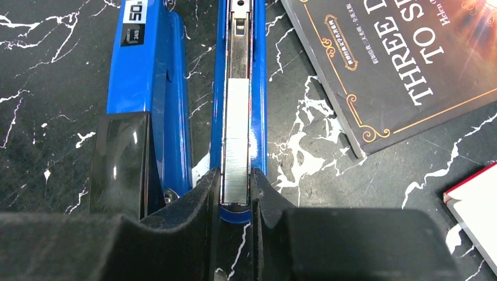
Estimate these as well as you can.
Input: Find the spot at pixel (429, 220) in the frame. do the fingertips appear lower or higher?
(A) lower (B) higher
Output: B
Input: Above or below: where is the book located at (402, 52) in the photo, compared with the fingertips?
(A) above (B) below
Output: A
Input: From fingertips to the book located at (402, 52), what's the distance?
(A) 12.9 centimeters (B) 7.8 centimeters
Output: A
